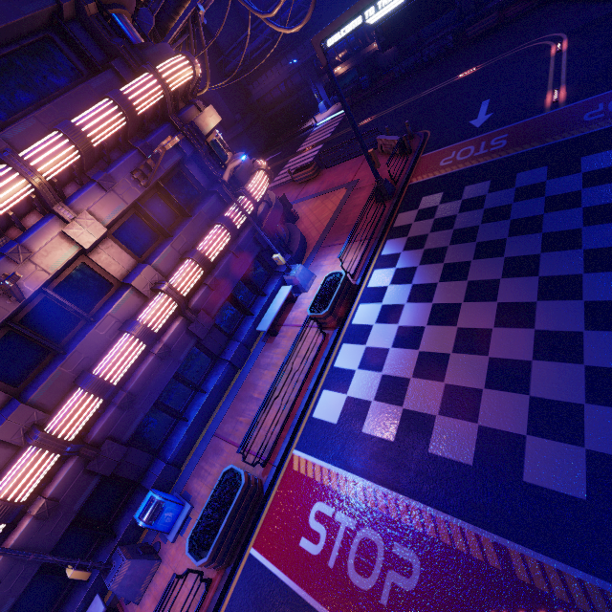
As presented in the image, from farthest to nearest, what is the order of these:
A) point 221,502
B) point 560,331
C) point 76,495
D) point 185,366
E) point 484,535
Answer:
point 185,366 → point 76,495 → point 221,502 → point 560,331 → point 484,535

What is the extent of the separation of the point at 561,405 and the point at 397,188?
40.1 ft

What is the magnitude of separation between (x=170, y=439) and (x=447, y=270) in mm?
11628

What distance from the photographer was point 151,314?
378 inches

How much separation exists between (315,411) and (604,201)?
35.0 ft

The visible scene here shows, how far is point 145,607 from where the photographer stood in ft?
27.5

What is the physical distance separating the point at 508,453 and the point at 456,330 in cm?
345

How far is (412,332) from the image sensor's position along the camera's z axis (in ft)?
31.8

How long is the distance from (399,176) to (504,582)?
15999 millimetres

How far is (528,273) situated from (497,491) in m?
5.97

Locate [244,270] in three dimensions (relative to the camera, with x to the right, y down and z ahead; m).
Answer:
(-2.68, -1.56, 13.29)

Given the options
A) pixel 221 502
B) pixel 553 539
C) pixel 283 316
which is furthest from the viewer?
pixel 283 316

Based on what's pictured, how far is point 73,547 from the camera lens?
368 inches

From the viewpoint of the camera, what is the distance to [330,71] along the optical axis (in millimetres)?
12180

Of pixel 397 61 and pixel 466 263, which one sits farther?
pixel 397 61

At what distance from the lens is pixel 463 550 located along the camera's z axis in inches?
230

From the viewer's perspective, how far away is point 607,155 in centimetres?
998

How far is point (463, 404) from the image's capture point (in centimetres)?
750

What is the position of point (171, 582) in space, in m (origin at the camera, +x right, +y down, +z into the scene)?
(-3.11, 6.41, 7.08)

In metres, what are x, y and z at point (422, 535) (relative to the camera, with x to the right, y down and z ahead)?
(2.40, 4.75, 6.32)

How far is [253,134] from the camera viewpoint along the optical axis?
4062 cm

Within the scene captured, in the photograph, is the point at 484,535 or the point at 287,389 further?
the point at 287,389

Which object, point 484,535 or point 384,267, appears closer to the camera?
point 484,535
